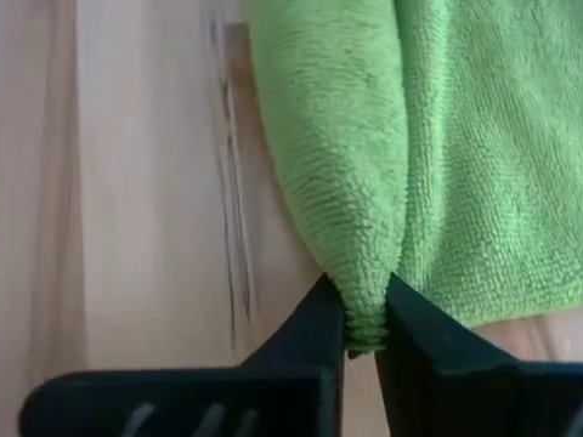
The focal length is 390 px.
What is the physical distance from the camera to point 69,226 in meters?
0.11

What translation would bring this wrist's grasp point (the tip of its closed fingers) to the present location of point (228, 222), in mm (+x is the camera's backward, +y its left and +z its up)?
(-6, 36, 18)

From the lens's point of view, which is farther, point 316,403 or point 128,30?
point 128,30

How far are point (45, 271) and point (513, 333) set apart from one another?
13.2 centimetres

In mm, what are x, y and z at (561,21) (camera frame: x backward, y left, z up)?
(-130, -94, 69)

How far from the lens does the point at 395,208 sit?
10.3 centimetres

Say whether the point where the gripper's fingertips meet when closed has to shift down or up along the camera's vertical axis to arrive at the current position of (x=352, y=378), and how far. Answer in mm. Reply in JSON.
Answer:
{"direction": "down", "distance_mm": 25}

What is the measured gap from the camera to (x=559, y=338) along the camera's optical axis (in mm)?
112

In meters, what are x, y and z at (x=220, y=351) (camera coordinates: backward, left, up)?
(-0.107, 0.019, -0.036)

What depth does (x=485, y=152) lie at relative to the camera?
0.11 meters

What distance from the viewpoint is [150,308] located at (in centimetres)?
10.8

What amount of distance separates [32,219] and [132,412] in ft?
0.31

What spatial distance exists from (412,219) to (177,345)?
0.07 m

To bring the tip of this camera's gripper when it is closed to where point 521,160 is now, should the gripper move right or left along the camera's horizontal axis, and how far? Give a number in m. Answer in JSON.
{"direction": "right", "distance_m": 0.052}

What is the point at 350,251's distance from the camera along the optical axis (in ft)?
0.31

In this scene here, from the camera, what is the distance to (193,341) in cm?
10.7

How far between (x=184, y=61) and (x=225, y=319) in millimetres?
78

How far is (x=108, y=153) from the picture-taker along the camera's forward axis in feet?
0.38

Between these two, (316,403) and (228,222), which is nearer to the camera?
(316,403)

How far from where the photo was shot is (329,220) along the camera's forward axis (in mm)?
98

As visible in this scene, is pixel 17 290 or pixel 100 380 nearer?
pixel 100 380

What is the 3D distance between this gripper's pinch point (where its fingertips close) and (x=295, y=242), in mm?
21

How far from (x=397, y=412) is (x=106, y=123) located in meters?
0.11

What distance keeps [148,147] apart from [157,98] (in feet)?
0.05

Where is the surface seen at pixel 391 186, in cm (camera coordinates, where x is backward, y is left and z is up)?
(-10.3, -2.7, 0.9)
